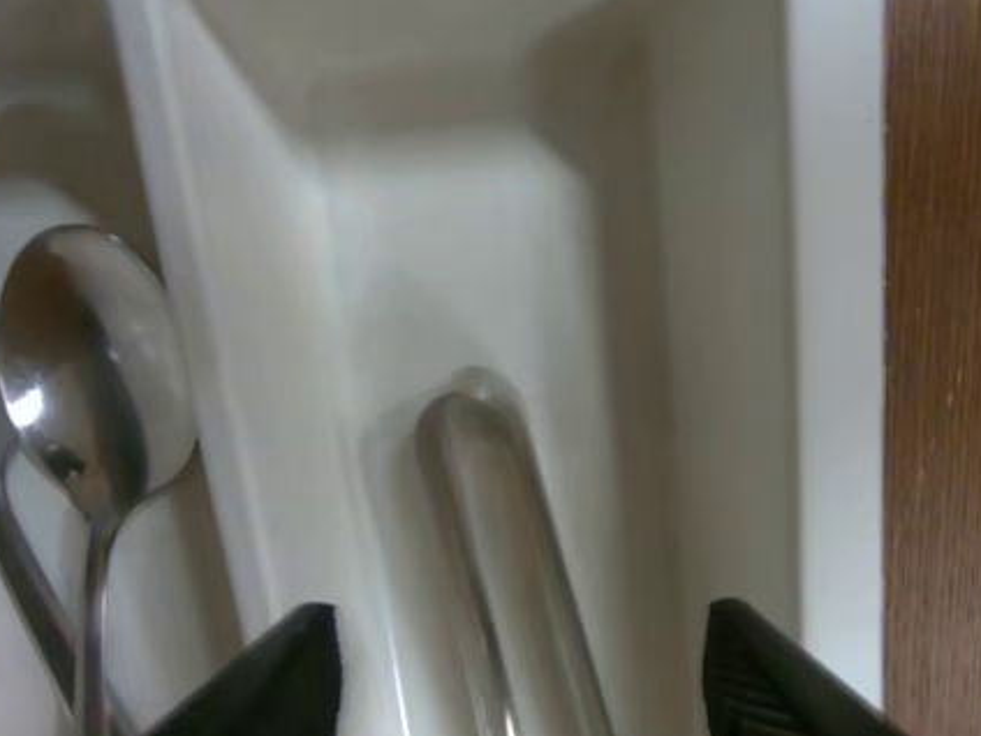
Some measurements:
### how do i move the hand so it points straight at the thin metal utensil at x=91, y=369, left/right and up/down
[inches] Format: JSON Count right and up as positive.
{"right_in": -3.2, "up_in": 0.4}

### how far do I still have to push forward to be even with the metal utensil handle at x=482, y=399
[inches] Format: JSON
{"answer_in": 3.2}

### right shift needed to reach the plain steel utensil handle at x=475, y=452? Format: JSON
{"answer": false}

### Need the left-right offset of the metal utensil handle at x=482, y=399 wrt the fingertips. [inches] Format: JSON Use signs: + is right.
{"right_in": -0.4}

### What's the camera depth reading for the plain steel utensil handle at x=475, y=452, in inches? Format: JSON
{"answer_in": 6.8}

